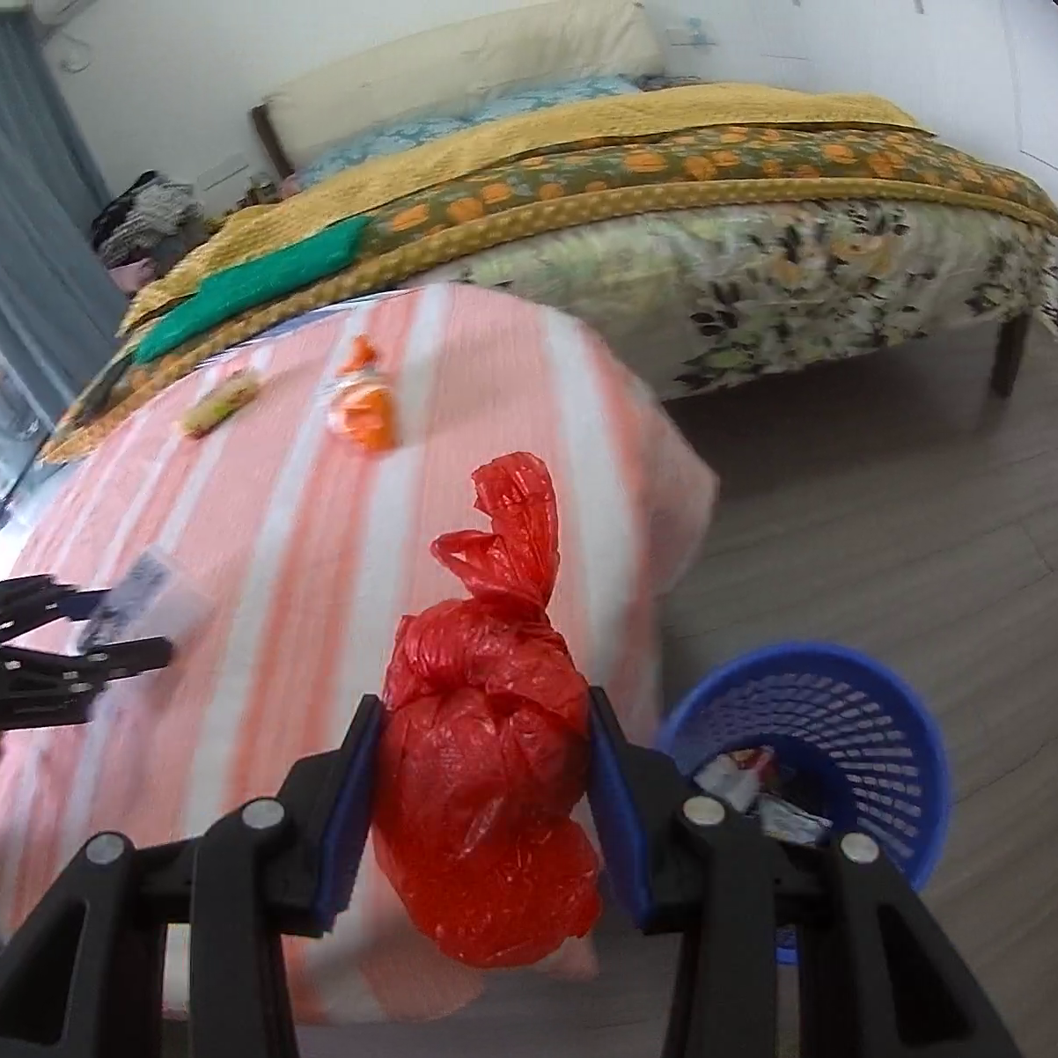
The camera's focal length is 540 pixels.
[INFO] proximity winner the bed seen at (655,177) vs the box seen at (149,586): box
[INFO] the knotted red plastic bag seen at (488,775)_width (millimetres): 44
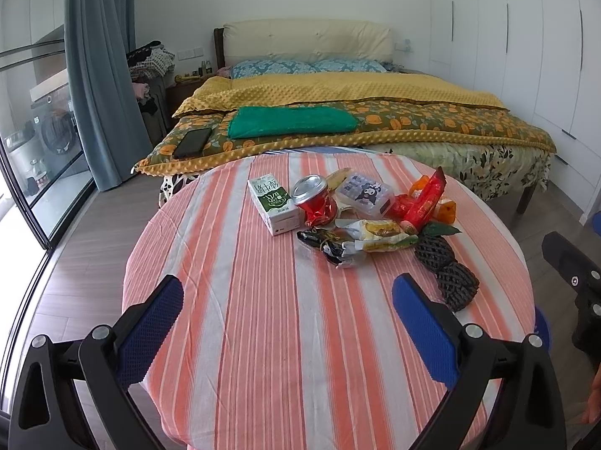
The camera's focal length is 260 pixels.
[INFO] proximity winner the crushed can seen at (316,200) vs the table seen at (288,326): table
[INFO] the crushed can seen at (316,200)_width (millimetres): 49
